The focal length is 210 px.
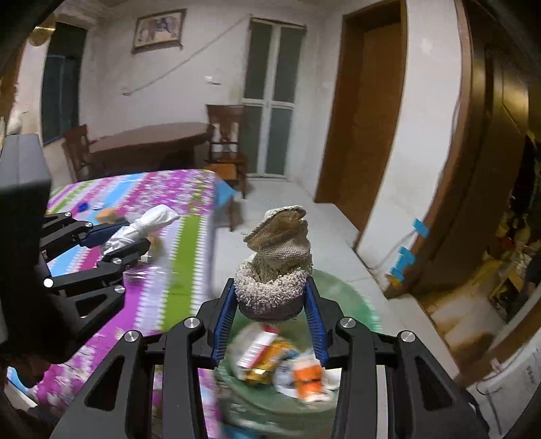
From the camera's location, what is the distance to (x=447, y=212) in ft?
2.766

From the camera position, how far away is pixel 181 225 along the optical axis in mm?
402

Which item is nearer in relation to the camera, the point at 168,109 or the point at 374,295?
the point at 374,295

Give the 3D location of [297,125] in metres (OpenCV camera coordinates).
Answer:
(0.342, -1.297, 2.298)

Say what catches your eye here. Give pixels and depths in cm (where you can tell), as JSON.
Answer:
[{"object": "rolled beige knitted sock", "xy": [276, 270], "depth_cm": 11.1}, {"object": "green bin", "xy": [342, 280]}, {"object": "dark table", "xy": [152, 138], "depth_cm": 116.5}, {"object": "wooden door", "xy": [365, 118], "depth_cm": 154.4}]

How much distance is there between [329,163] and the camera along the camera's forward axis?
2014 millimetres

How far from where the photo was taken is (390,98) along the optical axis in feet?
3.866

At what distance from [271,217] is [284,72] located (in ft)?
8.594

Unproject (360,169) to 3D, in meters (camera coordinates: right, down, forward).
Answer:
(0.841, -0.574, 1.746)

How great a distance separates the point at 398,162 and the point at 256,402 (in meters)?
1.361

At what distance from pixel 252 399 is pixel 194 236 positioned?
0.974 feet

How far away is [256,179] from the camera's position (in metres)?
2.629

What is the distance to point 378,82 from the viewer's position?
124.8 cm

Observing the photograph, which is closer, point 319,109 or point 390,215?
point 390,215

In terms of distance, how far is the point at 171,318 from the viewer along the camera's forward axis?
0.229 meters

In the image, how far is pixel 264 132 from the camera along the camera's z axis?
235.1 centimetres

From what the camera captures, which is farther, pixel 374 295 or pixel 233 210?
pixel 233 210

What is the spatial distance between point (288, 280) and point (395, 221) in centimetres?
130.9
